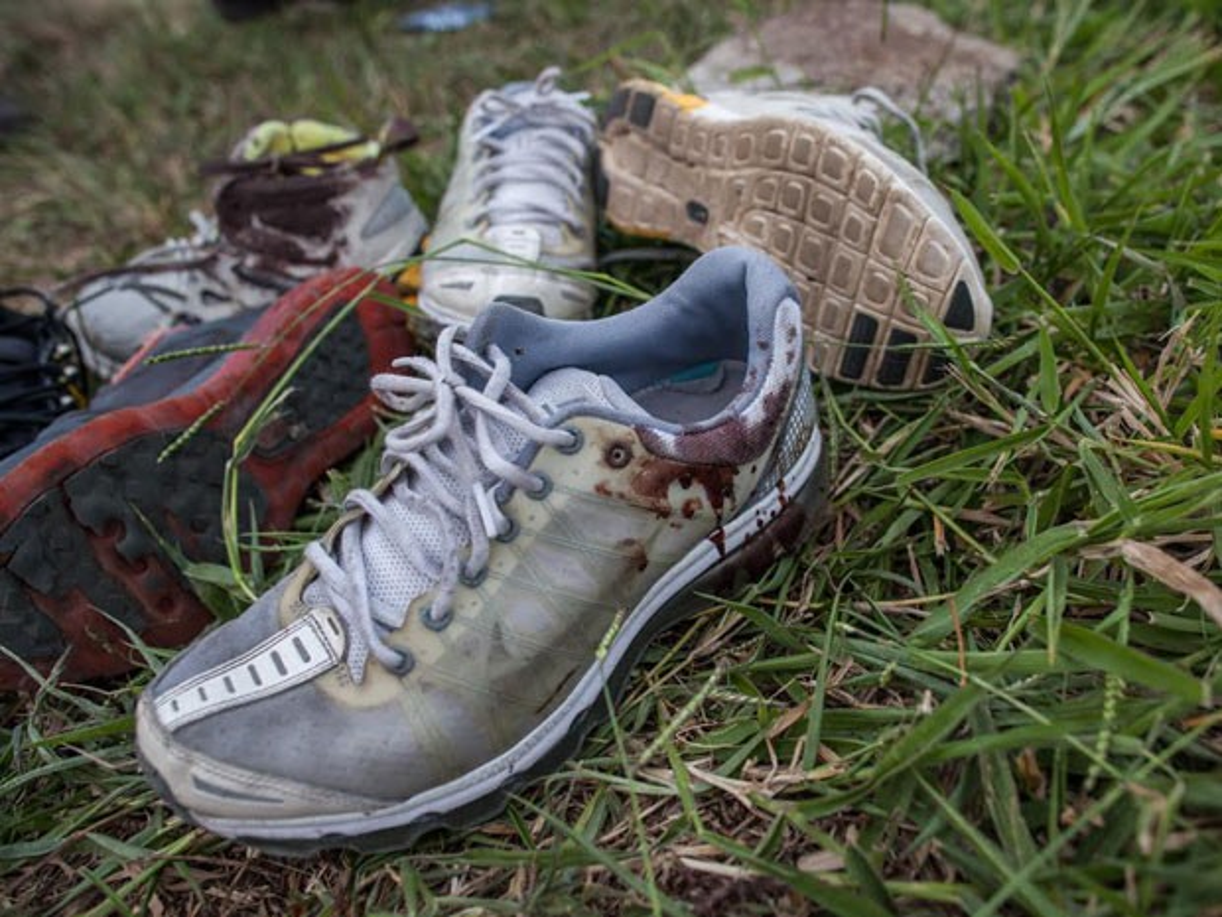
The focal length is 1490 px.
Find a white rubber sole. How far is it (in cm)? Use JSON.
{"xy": [801, 227], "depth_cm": 86.3}
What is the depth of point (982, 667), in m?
0.66
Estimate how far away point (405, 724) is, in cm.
67.1
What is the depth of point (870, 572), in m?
0.75
